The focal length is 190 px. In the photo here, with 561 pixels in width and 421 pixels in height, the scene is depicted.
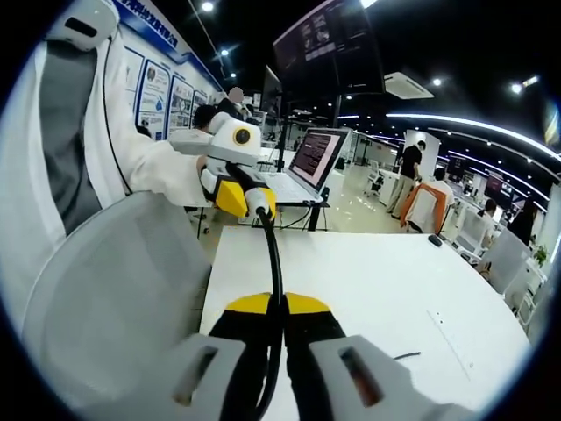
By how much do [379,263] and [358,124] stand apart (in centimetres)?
528.8

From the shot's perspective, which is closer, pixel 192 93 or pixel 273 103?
pixel 273 103

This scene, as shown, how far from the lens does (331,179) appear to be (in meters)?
2.03

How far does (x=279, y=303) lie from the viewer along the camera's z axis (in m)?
0.11

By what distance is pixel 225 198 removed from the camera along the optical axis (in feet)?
0.62

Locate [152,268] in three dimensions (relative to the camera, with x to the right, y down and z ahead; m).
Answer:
(-0.222, 0.100, 0.251)

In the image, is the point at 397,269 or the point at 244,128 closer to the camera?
the point at 244,128

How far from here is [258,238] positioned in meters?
0.61

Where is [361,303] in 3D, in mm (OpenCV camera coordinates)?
(202, 230, 390)

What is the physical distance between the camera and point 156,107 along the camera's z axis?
157.4 centimetres

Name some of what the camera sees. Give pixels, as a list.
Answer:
- cable (273, 255)

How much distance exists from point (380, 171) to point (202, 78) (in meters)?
4.43

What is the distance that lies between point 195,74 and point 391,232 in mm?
4264

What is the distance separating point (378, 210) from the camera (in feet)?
11.22

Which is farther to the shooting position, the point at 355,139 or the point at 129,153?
the point at 355,139

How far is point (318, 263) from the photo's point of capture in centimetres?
52.9

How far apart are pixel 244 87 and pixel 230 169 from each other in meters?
4.98

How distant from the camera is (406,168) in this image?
277.5 cm
